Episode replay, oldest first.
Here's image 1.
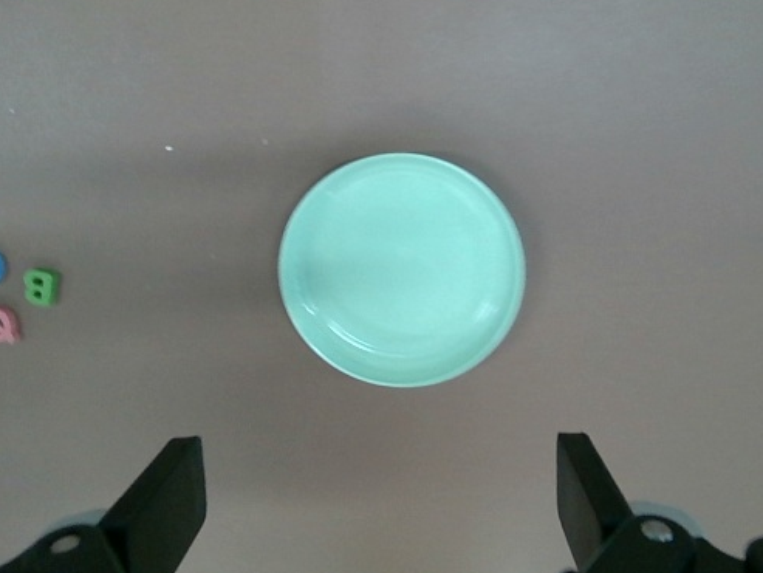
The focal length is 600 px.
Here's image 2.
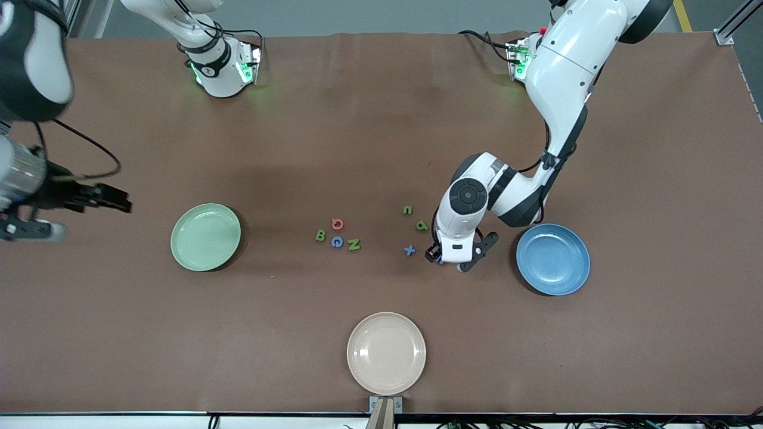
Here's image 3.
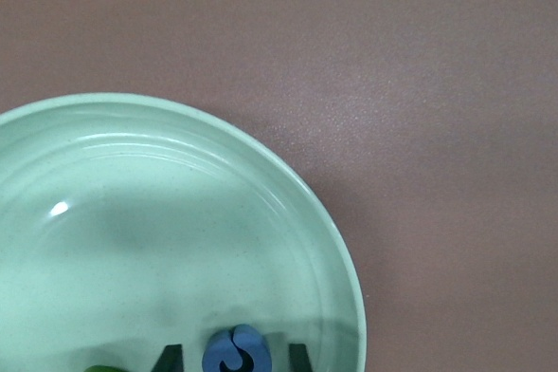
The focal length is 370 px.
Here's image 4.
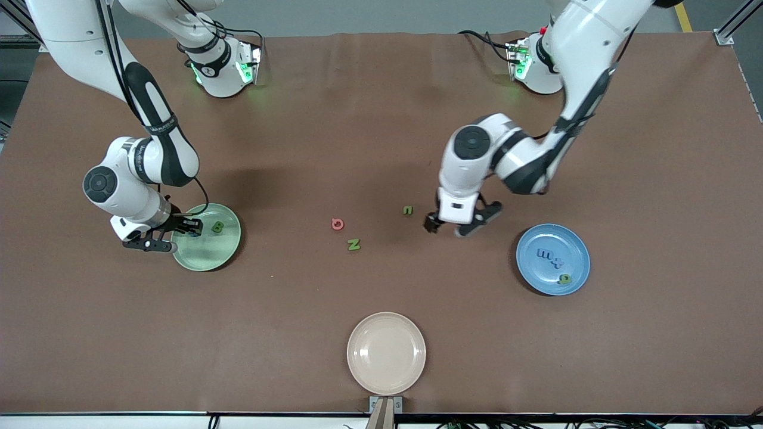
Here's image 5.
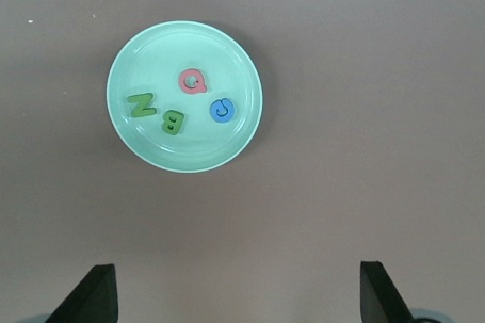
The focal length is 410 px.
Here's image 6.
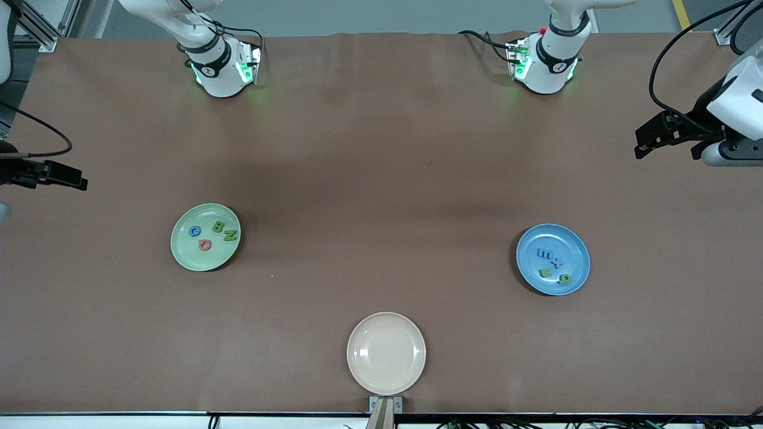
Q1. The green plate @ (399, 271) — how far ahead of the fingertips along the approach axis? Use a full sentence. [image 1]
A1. Looking down the gripper's axis, the fingertips are behind the green plate @ (399, 271) by 346 millimeters.

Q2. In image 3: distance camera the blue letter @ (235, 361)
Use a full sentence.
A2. Looking through the camera, the blue letter @ (235, 361) is about 162 millimeters away.

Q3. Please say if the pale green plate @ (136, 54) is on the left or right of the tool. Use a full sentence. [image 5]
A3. Relative to my fingers, the pale green plate @ (136, 54) is on my left.

